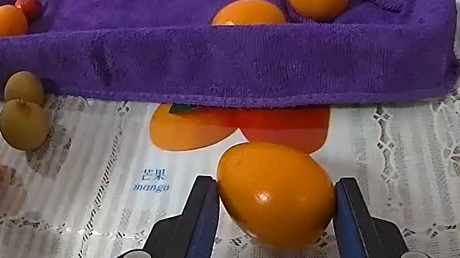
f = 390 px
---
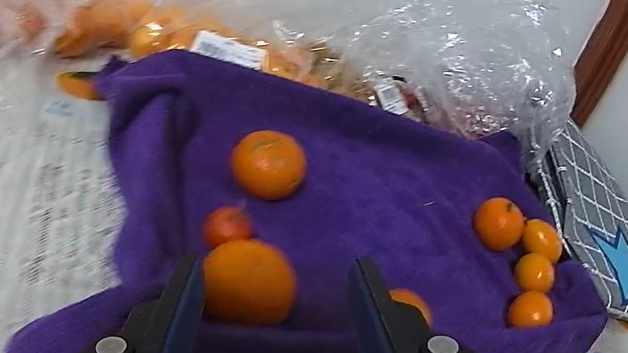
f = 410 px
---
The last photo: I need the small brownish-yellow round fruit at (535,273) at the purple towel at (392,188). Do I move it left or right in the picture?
Left
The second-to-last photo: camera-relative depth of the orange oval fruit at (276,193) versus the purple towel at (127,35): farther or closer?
Closer
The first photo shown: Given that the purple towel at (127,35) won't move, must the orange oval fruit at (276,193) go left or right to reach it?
Left
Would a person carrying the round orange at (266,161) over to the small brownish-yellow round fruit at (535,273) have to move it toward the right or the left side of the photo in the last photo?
Right
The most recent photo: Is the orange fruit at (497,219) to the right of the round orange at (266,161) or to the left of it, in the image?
Right
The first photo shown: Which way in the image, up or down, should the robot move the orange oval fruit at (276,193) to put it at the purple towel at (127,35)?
Up
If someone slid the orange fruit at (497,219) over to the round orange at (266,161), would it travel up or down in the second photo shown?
Up
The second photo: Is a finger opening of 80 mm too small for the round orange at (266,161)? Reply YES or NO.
NO
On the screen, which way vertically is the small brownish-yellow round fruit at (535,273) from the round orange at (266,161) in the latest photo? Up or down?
Down
